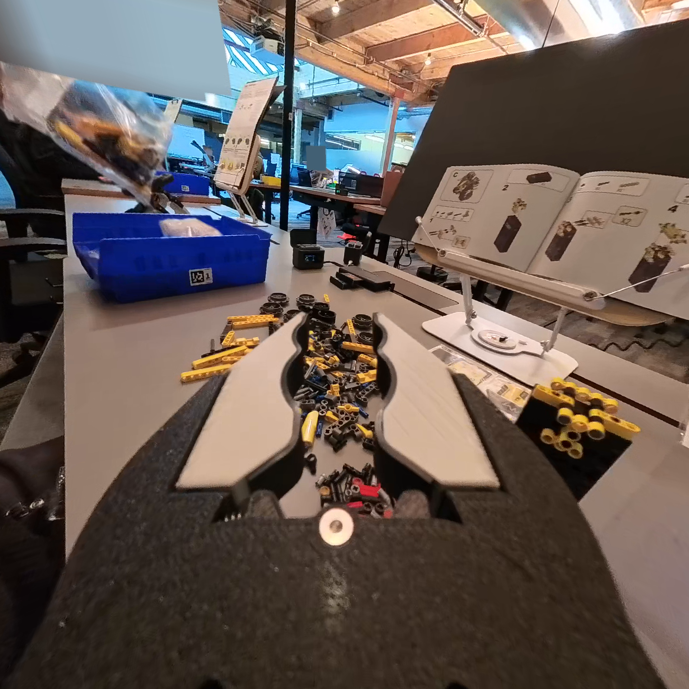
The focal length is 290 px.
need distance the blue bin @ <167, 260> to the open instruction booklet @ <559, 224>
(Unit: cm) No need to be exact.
My estimate is 56 cm.
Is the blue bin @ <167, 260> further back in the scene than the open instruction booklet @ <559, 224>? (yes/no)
Yes
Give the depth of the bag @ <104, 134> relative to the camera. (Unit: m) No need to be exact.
Approximately 0.43 m.
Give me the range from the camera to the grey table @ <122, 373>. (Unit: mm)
Estimated at 323 mm.
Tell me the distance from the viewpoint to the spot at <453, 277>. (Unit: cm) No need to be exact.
It's roughly 358 cm from the lens.
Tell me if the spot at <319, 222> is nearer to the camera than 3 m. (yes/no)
No
